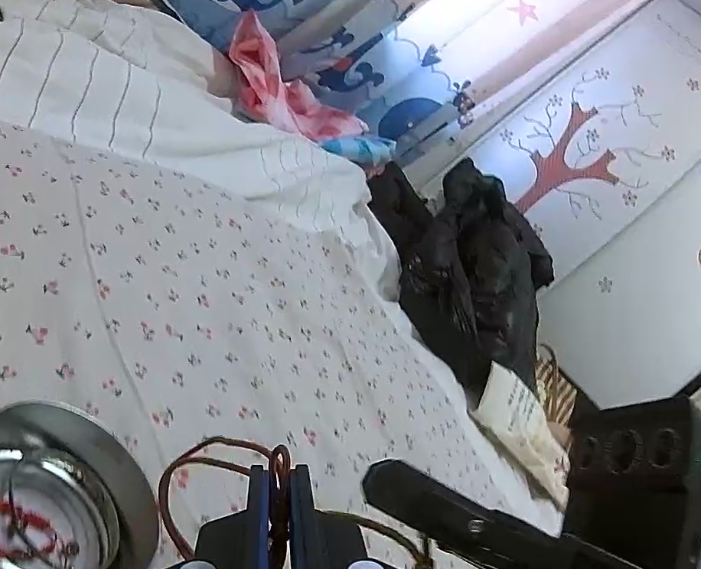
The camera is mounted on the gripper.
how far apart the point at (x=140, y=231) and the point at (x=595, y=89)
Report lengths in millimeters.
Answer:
1861
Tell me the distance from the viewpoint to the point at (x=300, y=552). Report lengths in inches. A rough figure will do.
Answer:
3
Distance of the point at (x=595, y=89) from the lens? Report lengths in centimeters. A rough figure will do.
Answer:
161
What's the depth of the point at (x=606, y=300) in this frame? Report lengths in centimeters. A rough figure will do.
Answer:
147
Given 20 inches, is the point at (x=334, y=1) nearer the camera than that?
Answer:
no
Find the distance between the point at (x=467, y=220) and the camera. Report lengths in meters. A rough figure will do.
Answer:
1.08
